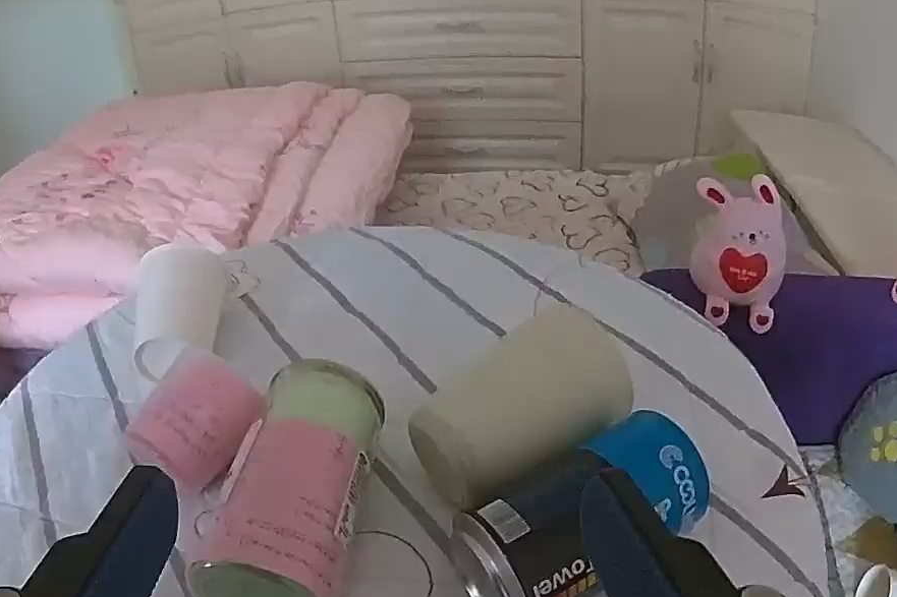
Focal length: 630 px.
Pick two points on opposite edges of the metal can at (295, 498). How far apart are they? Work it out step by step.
Actual span ≈ 6.0 cm
Edges: (231, 471), (353, 524)
Apparent span = √((353 − 231)² + (524 − 471)²) = 133 px
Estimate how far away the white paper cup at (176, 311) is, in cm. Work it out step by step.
Actual span ≈ 6.0 cm
Edges: (135, 310), (220, 314)
Apparent span = √((220 − 135)² + (314 − 310)²) = 85 px
Depth = focal length × actual span / apparent span = 630 × 6.0 / 85 = 44.5 cm
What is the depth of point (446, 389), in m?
0.318
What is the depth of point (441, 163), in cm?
210.7
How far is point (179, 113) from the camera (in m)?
1.528
